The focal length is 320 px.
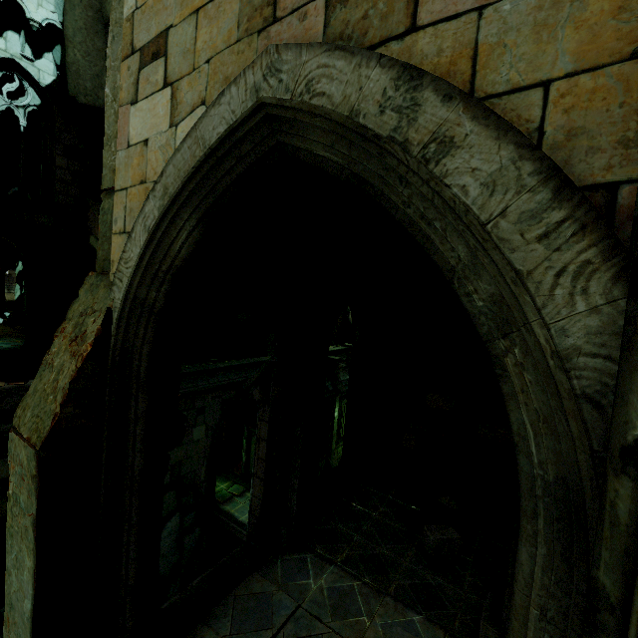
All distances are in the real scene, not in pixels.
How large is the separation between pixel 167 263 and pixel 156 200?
1.61 feet

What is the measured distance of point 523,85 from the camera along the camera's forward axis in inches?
48.2

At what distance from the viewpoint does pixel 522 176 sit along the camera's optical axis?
117cm

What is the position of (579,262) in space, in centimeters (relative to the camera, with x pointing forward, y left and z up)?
(108, -88, 19)

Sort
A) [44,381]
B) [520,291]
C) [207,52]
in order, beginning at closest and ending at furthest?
1. [520,291]
2. [207,52]
3. [44,381]

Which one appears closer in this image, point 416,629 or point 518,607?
point 518,607

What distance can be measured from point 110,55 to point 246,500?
63.6 ft

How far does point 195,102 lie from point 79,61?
53.9ft

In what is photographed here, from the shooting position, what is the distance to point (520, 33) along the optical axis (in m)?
1.23

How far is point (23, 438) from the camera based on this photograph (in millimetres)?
2781

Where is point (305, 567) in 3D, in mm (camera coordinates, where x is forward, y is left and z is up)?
(5289, 223, -4124)

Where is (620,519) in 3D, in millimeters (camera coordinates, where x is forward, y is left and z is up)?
(833, -787, -524)

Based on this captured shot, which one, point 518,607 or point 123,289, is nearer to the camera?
point 518,607

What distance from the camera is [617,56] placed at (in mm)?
1077

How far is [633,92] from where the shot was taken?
1056 millimetres

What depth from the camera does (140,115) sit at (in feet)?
9.12

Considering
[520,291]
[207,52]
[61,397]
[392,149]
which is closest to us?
[520,291]

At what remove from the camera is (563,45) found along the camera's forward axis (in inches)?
45.6

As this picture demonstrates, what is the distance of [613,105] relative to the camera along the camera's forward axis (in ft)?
3.55

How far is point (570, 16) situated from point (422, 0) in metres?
0.63

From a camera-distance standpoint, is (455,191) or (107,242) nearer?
(455,191)

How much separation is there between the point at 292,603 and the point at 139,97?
6394mm

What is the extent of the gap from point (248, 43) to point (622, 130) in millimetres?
2100
